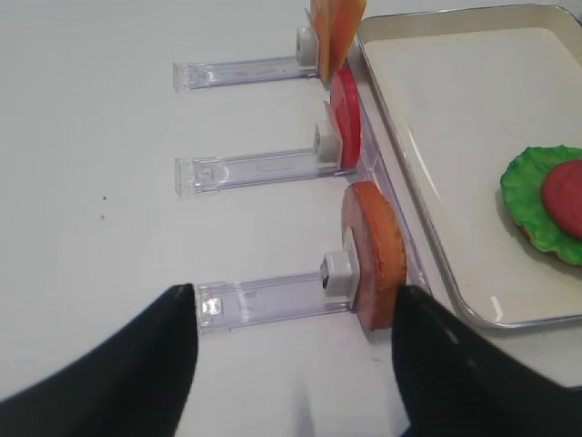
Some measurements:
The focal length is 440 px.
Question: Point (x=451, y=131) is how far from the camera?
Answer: 43.0 centimeters.

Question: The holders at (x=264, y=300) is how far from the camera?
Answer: 33.1 centimeters.

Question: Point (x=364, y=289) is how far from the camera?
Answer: 28.2 centimeters.

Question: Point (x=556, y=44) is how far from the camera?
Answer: 49.6 centimeters.

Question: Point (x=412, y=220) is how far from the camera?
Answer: 36.9 centimeters.

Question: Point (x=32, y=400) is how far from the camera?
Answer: 6.7 centimeters.

